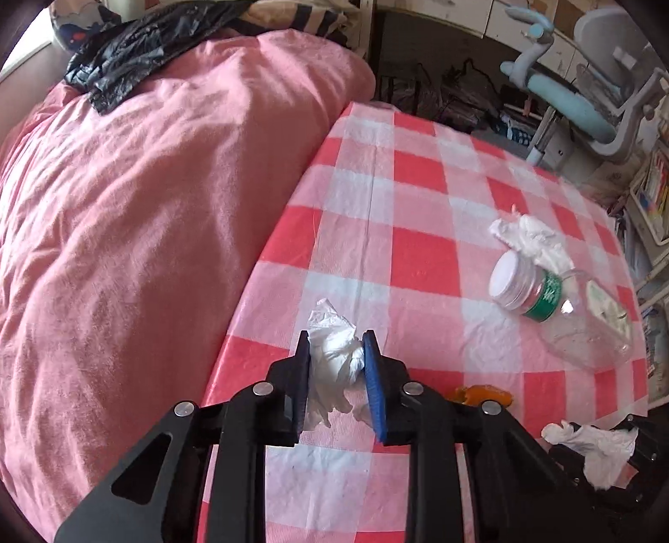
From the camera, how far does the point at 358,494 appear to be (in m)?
0.107

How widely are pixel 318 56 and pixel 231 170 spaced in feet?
1.051

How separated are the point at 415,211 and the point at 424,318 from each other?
96 millimetres

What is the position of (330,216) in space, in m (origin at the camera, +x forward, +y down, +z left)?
(0.202, -0.043, 0.003)

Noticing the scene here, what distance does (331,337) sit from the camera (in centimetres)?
12.3

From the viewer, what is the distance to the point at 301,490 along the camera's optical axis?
106mm

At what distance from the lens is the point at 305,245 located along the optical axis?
0.612 ft

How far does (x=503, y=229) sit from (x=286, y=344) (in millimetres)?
214

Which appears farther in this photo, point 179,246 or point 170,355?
point 179,246

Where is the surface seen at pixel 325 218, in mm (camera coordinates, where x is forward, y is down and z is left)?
(200, -41, 7)

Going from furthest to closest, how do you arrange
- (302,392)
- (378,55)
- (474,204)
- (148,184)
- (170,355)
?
(378,55)
(474,204)
(148,184)
(170,355)
(302,392)

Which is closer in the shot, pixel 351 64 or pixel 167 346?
pixel 167 346

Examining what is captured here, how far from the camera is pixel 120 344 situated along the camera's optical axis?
4.18 inches

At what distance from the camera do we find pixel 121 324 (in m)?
0.111

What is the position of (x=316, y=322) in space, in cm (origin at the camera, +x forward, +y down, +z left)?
(13.2, 2.6, 0.9)

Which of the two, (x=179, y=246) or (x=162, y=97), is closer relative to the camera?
(x=179, y=246)

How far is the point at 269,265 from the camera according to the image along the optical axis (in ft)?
0.577

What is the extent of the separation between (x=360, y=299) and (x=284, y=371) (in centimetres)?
8.8

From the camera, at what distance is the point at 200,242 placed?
6.26 inches

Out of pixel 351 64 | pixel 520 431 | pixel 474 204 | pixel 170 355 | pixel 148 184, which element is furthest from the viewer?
pixel 351 64

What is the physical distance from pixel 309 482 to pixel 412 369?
3.61 inches

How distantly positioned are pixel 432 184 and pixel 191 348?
24.6 centimetres

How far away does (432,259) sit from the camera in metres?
0.191
